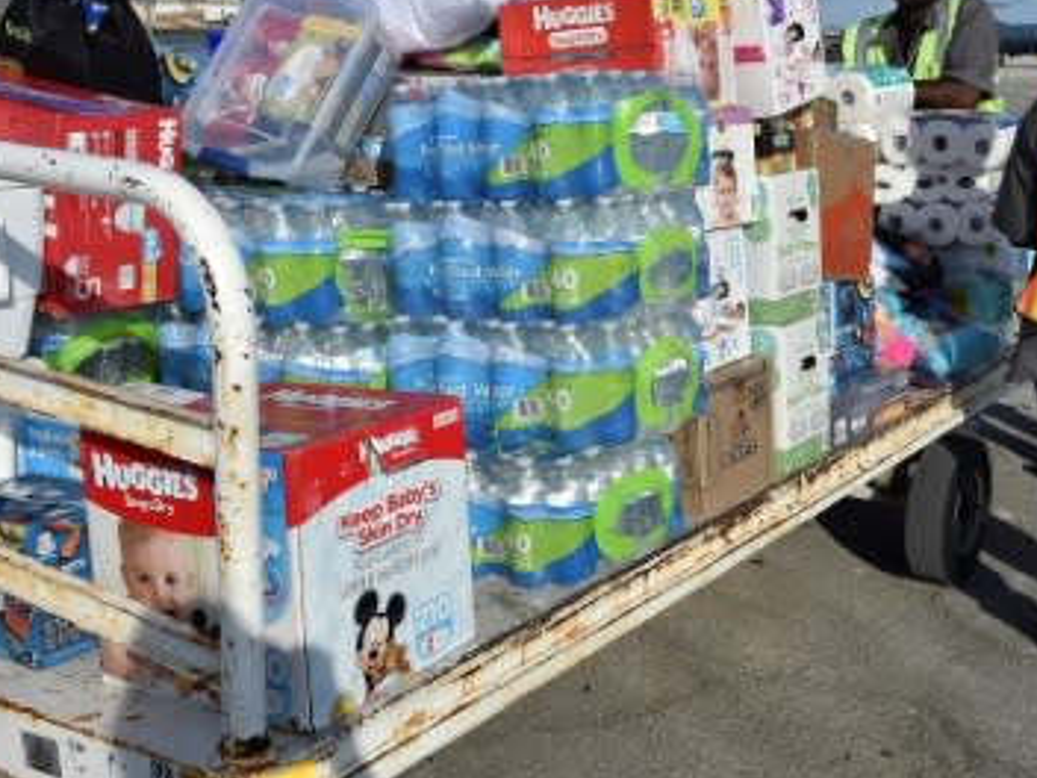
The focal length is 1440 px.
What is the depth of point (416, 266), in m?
3.717
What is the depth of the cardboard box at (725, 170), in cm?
415.2
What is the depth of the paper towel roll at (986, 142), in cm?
568.0
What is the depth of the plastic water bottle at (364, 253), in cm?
383.8
